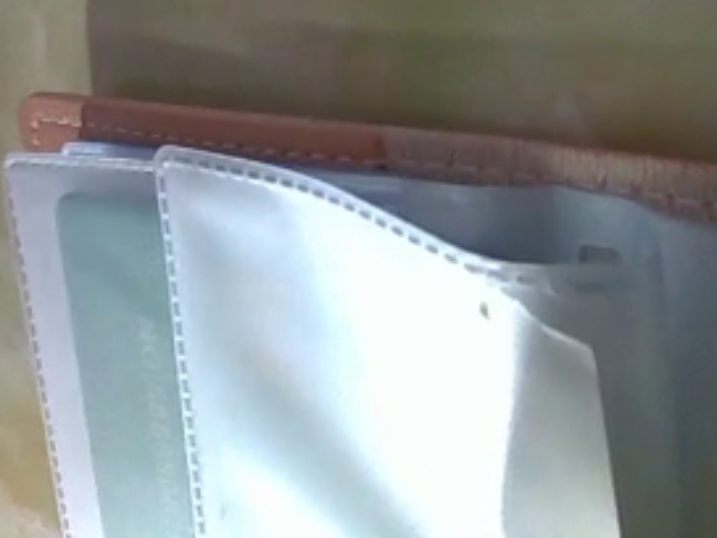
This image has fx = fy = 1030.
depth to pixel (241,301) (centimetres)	10
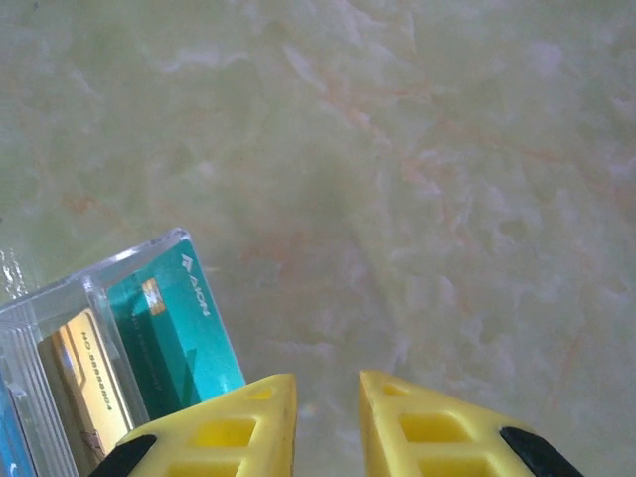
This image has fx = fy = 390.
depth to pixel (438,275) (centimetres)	18
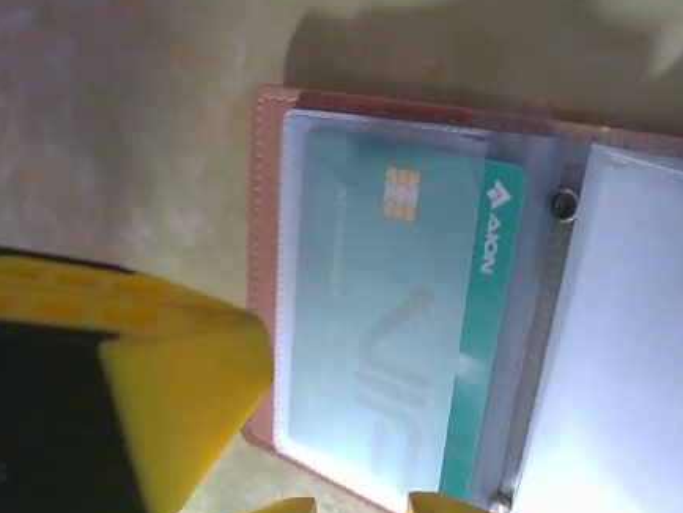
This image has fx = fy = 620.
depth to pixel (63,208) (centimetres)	23
